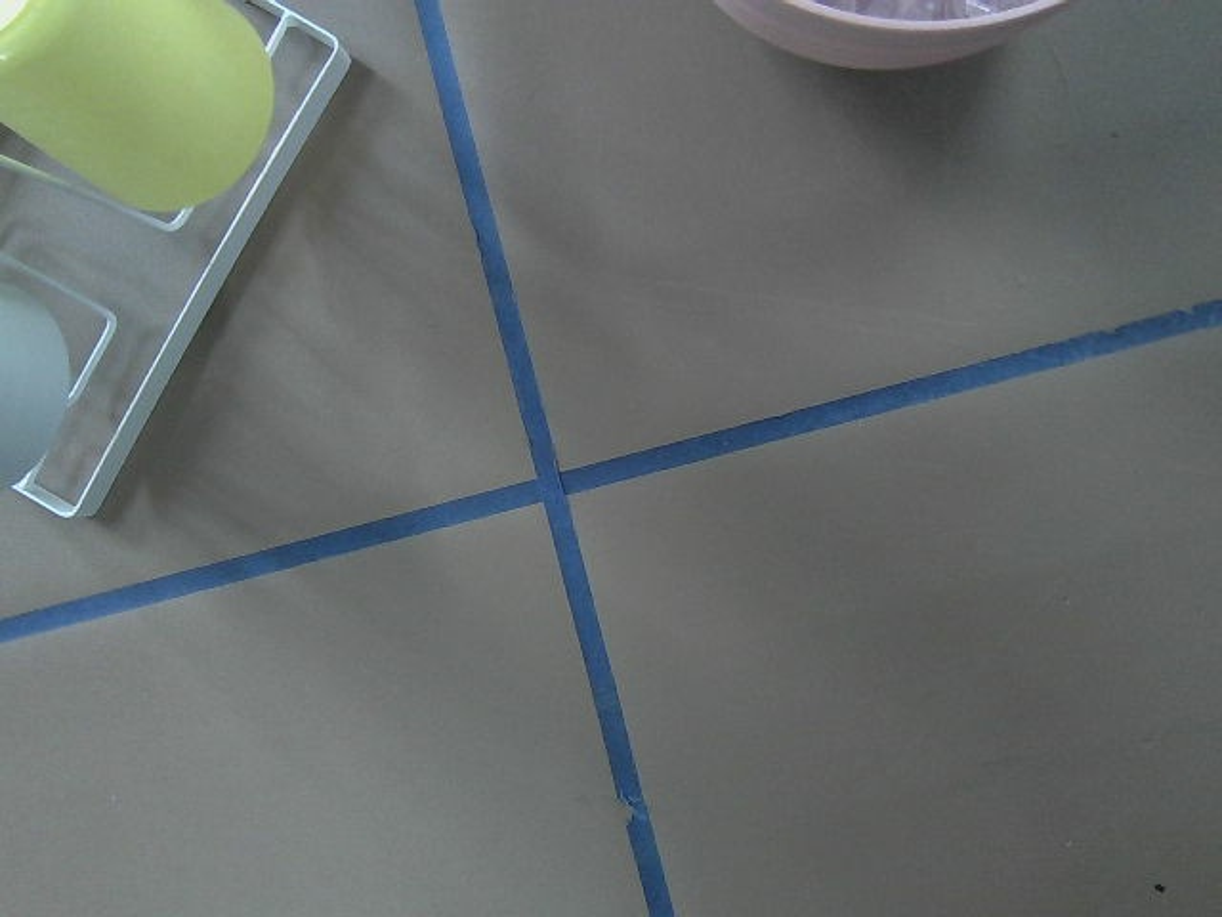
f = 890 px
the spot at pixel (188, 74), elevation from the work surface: 11 centimeters
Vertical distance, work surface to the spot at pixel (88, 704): 0 centimeters
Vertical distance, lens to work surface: 36 centimeters
